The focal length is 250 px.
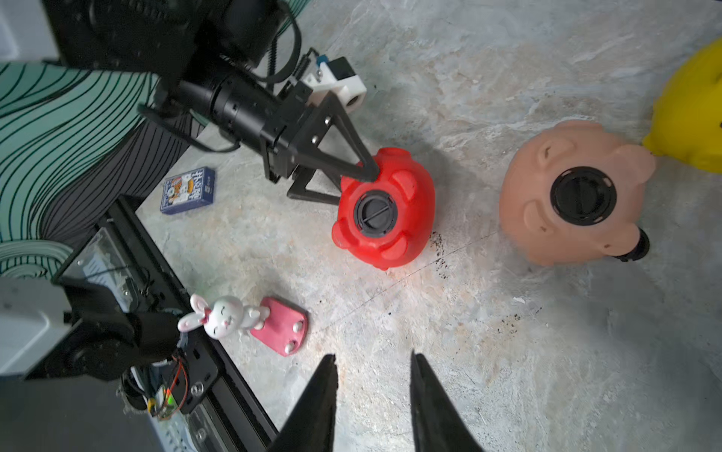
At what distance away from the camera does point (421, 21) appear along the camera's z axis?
428 mm

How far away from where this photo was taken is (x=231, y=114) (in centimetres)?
23.0

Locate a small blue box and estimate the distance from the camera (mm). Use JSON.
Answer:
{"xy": [188, 191], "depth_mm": 429}

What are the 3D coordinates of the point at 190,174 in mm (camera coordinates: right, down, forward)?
(-306, -79, 439)

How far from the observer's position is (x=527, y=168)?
219mm

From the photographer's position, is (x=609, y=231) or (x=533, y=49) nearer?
(x=609, y=231)

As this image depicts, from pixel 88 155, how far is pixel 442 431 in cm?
66.7

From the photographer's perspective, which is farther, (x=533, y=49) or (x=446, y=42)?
(x=446, y=42)

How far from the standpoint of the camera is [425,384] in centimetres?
7.8

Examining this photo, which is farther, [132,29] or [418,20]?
[418,20]

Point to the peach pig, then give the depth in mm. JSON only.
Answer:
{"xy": [547, 242], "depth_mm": 210}

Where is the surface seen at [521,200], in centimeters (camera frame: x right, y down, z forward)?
(13.2, -1.8, 21.8)

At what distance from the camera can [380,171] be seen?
24.8 cm

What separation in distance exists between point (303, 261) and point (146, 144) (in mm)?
422

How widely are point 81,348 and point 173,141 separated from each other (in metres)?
0.40

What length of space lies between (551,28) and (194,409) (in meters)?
0.69

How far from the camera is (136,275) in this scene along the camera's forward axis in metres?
0.42

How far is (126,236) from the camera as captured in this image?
46.3 cm

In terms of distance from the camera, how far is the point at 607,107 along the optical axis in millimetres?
311
